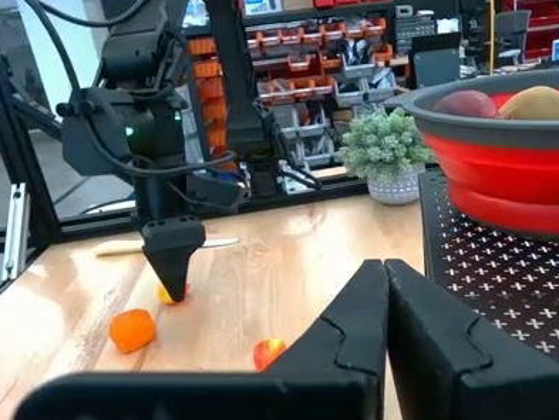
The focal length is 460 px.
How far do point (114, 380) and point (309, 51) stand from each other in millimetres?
2394

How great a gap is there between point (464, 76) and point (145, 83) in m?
2.235

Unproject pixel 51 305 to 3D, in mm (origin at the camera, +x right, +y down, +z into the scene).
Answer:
(-272, 115, 593)

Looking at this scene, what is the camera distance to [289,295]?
20.41 inches

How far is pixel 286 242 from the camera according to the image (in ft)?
2.128

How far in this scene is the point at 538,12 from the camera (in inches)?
167.68

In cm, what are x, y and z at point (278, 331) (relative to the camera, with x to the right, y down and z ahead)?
(0.0, 11.9, 46.0)

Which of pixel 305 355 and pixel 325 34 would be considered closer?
pixel 305 355

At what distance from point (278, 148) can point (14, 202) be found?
40.4cm

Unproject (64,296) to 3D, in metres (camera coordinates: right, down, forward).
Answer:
(-0.265, 0.108, 0.612)

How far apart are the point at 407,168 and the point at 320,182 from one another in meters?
0.199

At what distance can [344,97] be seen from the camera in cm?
228.4

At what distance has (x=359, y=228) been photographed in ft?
2.144

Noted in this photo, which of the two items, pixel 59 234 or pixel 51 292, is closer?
pixel 51 292

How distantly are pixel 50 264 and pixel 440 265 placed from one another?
63.1 centimetres

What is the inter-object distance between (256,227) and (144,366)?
313mm

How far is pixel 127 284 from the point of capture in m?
0.615

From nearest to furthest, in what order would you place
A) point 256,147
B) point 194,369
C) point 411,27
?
point 194,369 → point 256,147 → point 411,27

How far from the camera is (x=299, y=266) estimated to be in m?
0.579

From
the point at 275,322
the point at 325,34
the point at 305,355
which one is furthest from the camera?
the point at 325,34

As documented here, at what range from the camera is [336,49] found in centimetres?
226.9

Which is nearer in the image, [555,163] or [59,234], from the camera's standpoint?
[555,163]

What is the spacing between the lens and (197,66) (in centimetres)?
257.8
